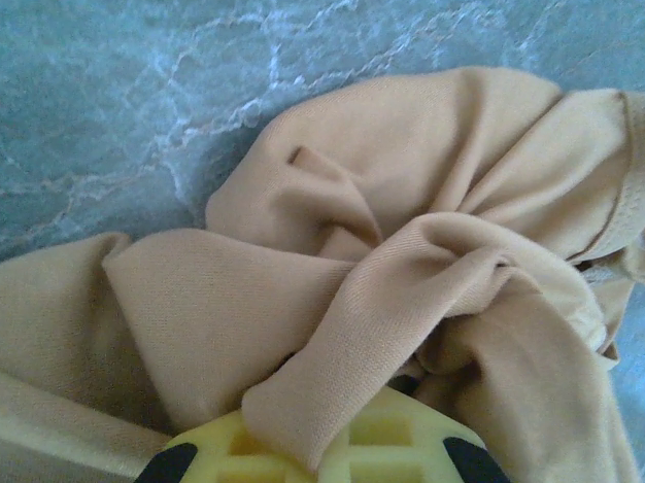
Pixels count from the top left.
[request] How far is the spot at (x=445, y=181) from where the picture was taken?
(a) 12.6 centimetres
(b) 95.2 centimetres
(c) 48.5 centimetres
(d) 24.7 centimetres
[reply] a
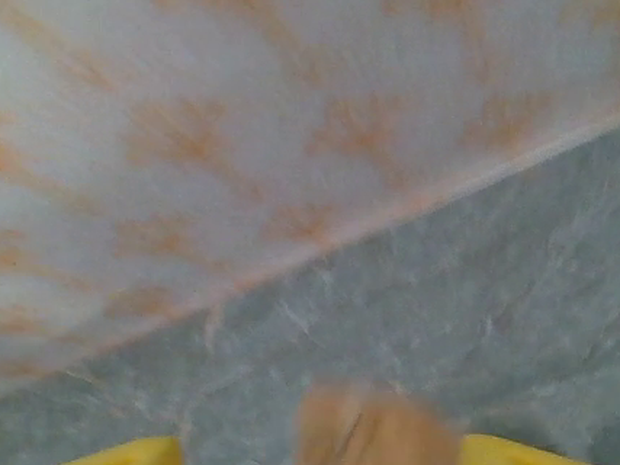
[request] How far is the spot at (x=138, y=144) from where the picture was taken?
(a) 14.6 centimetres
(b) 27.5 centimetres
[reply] b
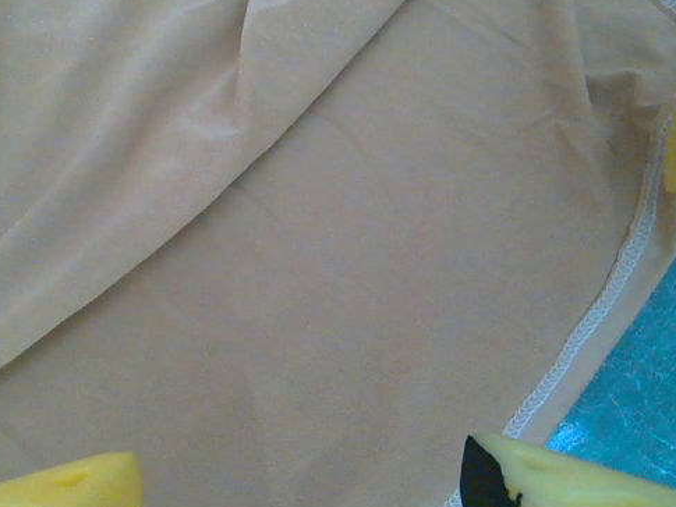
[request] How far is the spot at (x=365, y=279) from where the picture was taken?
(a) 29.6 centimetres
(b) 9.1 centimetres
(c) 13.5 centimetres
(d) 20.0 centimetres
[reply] d
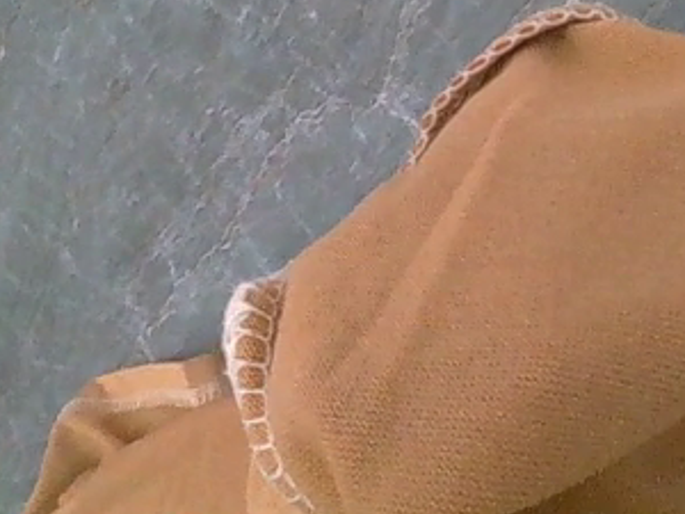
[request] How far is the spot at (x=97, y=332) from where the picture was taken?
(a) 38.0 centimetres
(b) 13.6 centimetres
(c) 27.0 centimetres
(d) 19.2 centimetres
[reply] a
